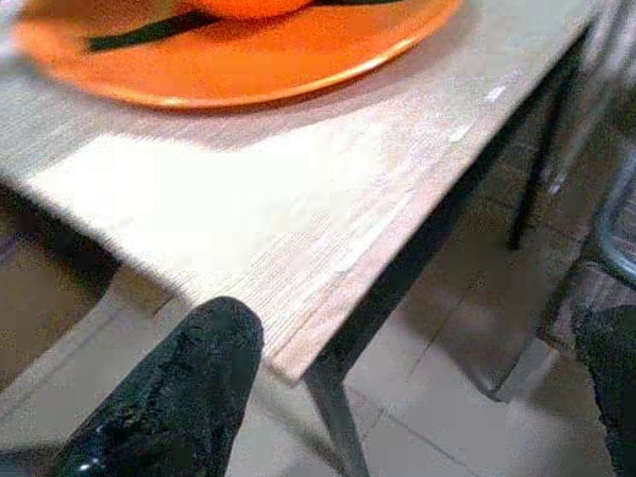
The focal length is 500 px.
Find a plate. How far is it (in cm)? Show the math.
Pixel: (141, 50)
Edge pixels: (26, 52), (400, 52)
Apparent span = 400 − 26 = 374 px
True span ≈ 17.7 cm
Depth = focal length × true span / apparent span = 500 × 17.7 / 374 = 23.7 cm
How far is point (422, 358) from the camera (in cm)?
88.3
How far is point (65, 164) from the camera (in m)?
0.220
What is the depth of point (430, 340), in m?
0.903
